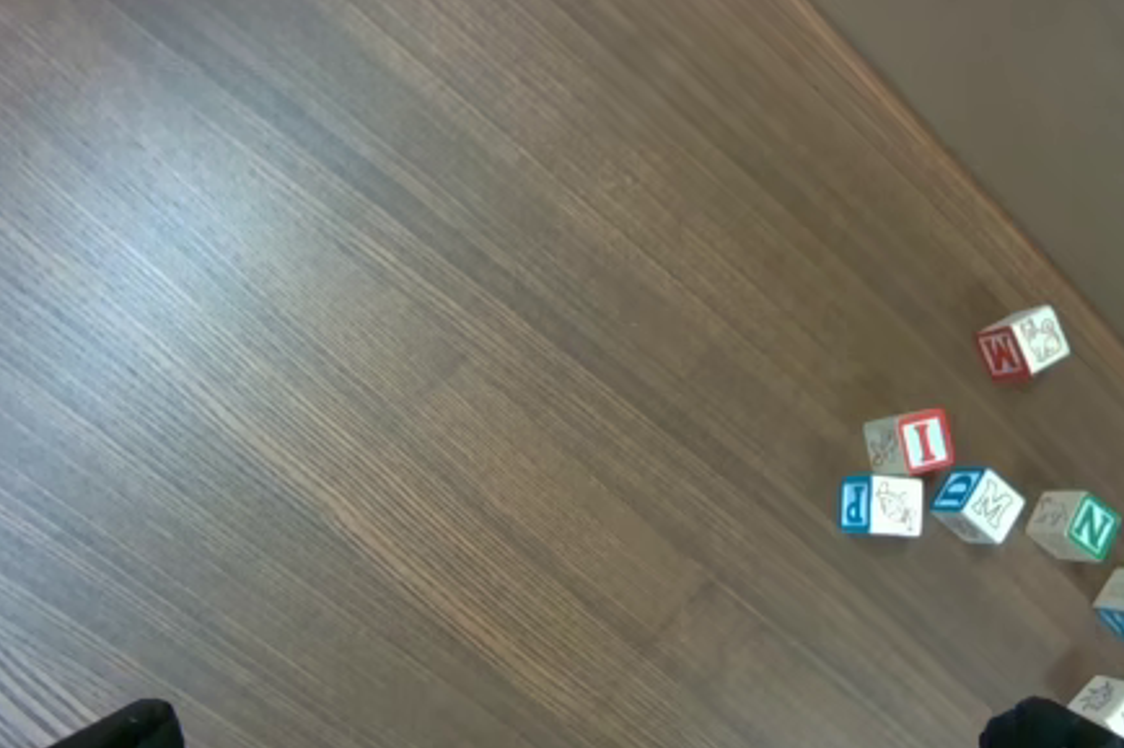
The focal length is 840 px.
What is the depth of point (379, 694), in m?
0.385
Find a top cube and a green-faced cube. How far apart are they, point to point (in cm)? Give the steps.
Top cube: at (1021, 342), depth ≈ 45.9 cm
Green-faced cube: at (1073, 526), depth ≈ 46.0 cm
Gap in the image plane ≈ 10.5 cm
Depth gap = 46.0 - 45.9 = 0.1 cm
Distance = √(gap in the image plane² + depth gap²) = √(10.5² + 0.1²) = 10.5 cm
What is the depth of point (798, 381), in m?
0.456
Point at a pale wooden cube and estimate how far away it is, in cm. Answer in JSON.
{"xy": [1112, 702], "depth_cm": 46.9}
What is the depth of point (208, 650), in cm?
36.8
